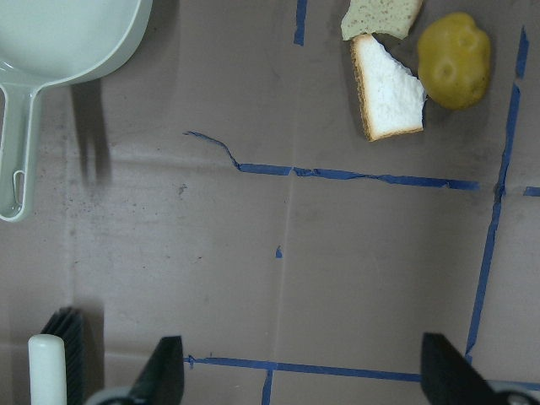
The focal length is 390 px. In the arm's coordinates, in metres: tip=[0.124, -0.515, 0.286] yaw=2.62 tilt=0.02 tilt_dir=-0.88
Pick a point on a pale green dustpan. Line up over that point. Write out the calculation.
Pale green dustpan: at (56, 42)
Where the gripper would land: (287, 226)
Offset right in the picture: about -0.245 m
Offset up in the picture: about 0.208 m
Picture right, in the arm's axes = (cos(yaw), sin(yaw)) = (cos(2.62), sin(2.62)) = (-0.867, 0.498)
Picture up, in the arm's axes = (-sin(yaw), cos(yaw)) = (-0.498, -0.867)
Move = offset right * picture right + offset up * picture up = -0.245 * (-0.867, 0.498) + 0.208 * (-0.498, -0.867) = (0.109, -0.302) m
Goal = tip + move = (0.124, -0.515) + (0.109, -0.302) = (0.233, -0.817) m
Length of the move = sqrt(0.109^2 + (-0.302)^2) = 0.321 m
Lined up before the move (within 0.02 m)? 0.321 >= 0.02, so no
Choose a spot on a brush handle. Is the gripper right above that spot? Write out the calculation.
Brush handle: at (45, 348)
Where the gripper would land: (287, 226)
Offset right in the picture: about -0.263 m
Offset up in the picture: about -0.119 m
Picture right, in the arm's axes = (cos(yaw), sin(yaw)) = (cos(2.62), sin(2.62)) = (-0.867, 0.498)
Picture up, in the arm's axes = (-sin(yaw), cos(yaw)) = (-0.498, -0.867)
Move = offset right * picture right + offset up * picture up = -0.263 * (-0.867, 0.498) + (-0.119) * (-0.498, -0.867) = (0.287, -0.028) m
Goal = tip + move = (0.124, -0.515) + (0.287, -0.028) = (0.411, -0.543) m
Length of the move = sqrt(0.287^2 + (-0.028)^2) = 0.288 m
Lined up (within 0.02 m)? 0.288 >= 0.02, so no
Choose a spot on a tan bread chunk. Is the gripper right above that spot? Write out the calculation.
Tan bread chunk: at (392, 17)
Where the gripper would land: (287, 226)
Offset right in the picture: about 0.111 m
Offset up in the picture: about 0.218 m
Picture right, in the arm's axes = (cos(yaw), sin(yaw)) = (cos(2.62), sin(2.62)) = (-0.867, 0.498)
Picture up, in the arm's axes = (-sin(yaw), cos(yaw)) = (-0.498, -0.867)
Move = offset right * picture right + offset up * picture up = 0.111 * (-0.867, 0.498) + 0.218 * (-0.498, -0.867) = (-0.205, -0.134) m
Goal = tip + move = (0.124, -0.515) + (-0.205, -0.134) = (-0.081, -0.649) m
Length of the move = sqrt((-0.205)^2 + (-0.134)^2) = 0.245 m
Lined up (within 0.02 m)? 0.245 >= 0.02, so no
